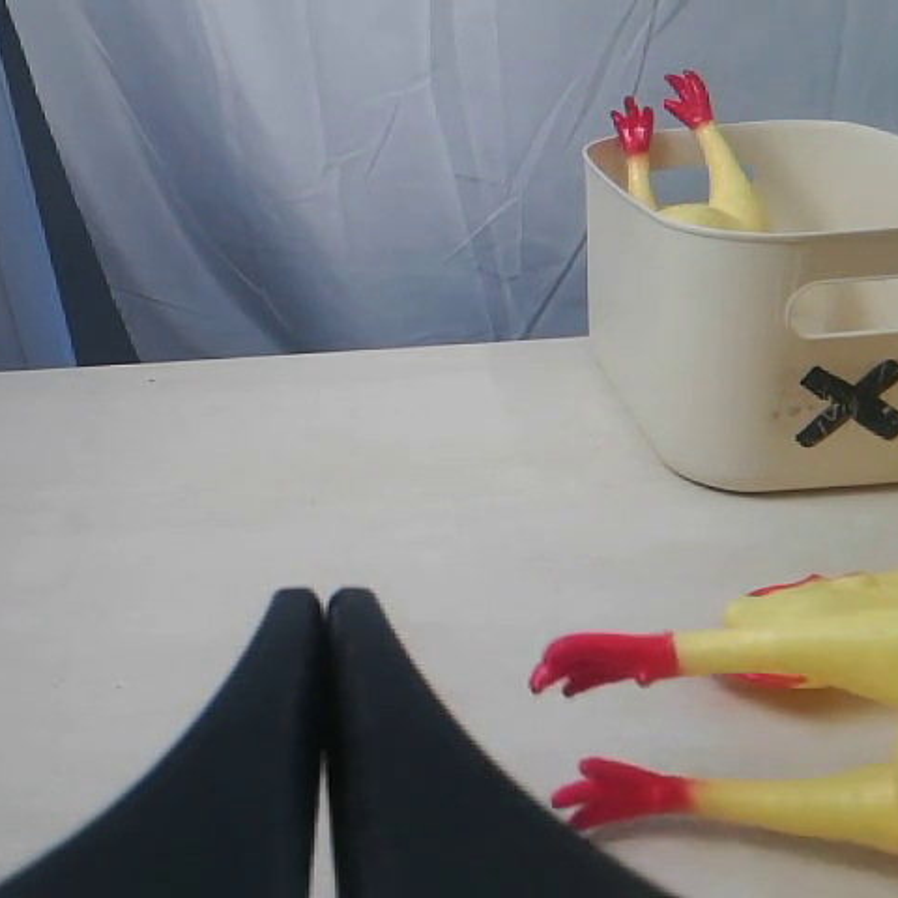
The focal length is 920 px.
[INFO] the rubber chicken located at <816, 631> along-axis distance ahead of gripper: 0.20 m
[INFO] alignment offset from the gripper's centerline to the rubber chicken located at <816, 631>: right 0.19 m, down 0.13 m
